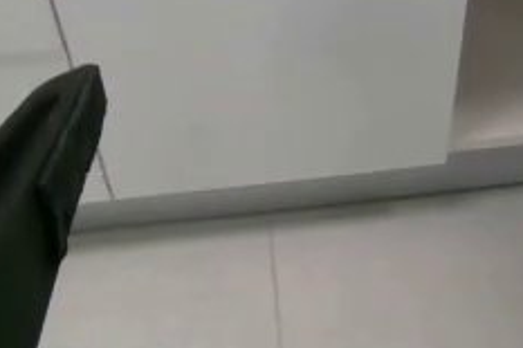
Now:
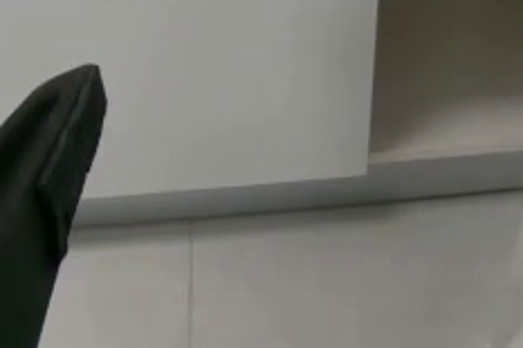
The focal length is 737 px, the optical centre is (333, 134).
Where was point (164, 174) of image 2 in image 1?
[254, 166]
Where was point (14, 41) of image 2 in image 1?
[120, 38]
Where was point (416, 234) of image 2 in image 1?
[491, 222]
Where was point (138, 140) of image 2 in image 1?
[231, 133]
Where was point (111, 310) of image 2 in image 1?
[200, 302]
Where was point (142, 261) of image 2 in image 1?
[226, 254]
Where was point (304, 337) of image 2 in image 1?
[392, 324]
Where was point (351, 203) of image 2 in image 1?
[424, 193]
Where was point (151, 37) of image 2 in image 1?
[252, 30]
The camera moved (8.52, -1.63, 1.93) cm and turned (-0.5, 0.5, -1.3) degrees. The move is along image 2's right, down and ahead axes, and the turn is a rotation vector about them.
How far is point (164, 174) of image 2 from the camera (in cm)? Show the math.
In image 1: (254, 166)
Lens distortion: small
Corrected for the turn = (254, 166) rotated by (0.5, -0.5, 1.3) degrees = (247, 158)
Disparity in x = 247 - 164 = 83 px
Pixels from centre = 247 - 333 = -86 px
Depth = (focal length * move right - pixels from centre * move ahead) / disparity = (737 * 8.52 - (-86) * 1.93) / 83 = (6279.24 - (-165.98)) / 83 = 6445.22 / 83 = 77.7 cm
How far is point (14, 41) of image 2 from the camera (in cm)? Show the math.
In image 1: (120, 38)
Lens distortion: small
Corrected for the turn = (120, 38) rotated by (0.5, -0.5, 1.3) degrees = (115, 26)
Disparity in x = 115 - 14 = 101 px
Pixels from centre = 115 - 333 = -218 px
Depth = (focal length * move right - pixels from centre * move ahead) / disparity = (737 * 8.52 - (-218) * 1.93) / 101 = (6279.24 - (-420.74)) / 101 = 6699.98 / 101 = 66.3 cm
